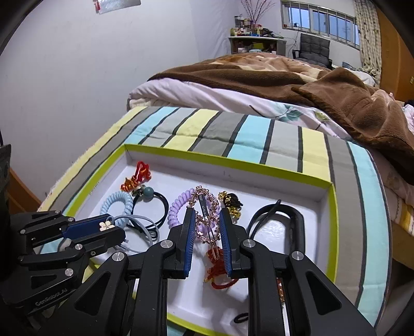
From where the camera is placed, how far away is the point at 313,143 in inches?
8.25

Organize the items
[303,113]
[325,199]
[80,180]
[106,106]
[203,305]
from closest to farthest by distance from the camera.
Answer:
[203,305], [325,199], [80,180], [303,113], [106,106]

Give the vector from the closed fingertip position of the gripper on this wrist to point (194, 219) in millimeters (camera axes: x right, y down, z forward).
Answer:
(-9, -4, -19)

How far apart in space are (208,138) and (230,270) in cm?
20.4

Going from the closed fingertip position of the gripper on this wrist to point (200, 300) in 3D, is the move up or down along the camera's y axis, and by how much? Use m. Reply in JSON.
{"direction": "down", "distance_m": 0.071}

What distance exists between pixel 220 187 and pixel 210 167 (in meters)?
0.026

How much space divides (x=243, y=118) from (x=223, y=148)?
90 millimetres

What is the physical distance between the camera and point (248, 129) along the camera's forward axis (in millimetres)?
244

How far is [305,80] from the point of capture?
0.474 metres

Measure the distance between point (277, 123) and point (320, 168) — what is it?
114 millimetres

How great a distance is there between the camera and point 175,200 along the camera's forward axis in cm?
16.5

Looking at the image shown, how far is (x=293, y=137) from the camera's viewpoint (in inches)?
8.75

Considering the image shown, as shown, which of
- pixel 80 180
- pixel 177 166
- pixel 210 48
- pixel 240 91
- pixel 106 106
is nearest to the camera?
pixel 177 166

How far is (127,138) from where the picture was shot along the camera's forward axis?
0.948 ft

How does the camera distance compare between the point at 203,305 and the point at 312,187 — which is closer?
the point at 203,305

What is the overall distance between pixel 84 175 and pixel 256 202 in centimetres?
29.3

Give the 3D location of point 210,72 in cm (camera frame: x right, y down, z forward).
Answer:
(1.7, -40.8, 55.1)

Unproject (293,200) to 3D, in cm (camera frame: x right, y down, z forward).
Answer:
(9.5, 2.9, 15.4)

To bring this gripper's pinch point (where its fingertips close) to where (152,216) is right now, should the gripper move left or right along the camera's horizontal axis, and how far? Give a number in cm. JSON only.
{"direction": "left", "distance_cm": 6.0}

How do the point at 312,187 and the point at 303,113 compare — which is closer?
the point at 312,187

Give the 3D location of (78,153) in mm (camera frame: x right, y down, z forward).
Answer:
(-1013, -161, 953)

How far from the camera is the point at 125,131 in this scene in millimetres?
307

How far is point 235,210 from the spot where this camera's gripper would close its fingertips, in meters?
0.032

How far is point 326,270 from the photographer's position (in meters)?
0.084

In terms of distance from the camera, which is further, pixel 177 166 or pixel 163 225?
pixel 177 166

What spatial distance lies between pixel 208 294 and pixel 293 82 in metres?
0.689

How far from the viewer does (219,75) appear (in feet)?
1.786
